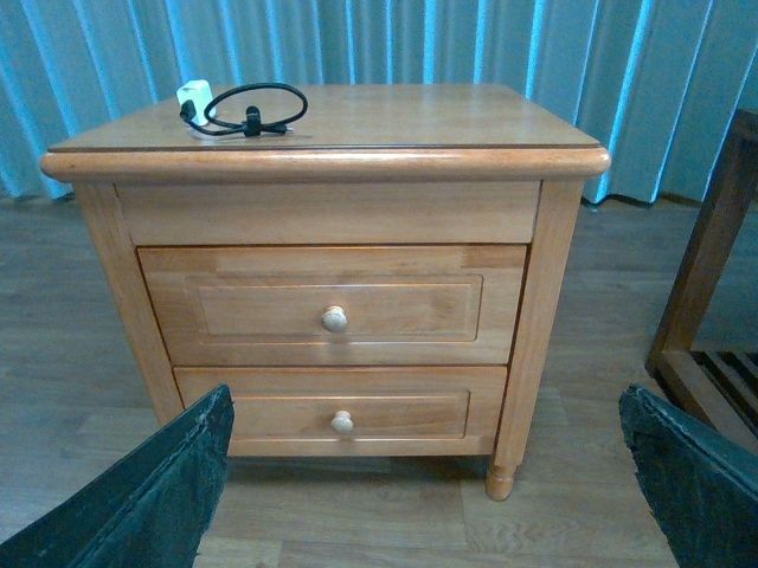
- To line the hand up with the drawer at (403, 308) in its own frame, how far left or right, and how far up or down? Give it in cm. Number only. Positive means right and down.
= [1.5, 18.7]
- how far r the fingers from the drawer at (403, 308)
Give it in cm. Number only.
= 38.1
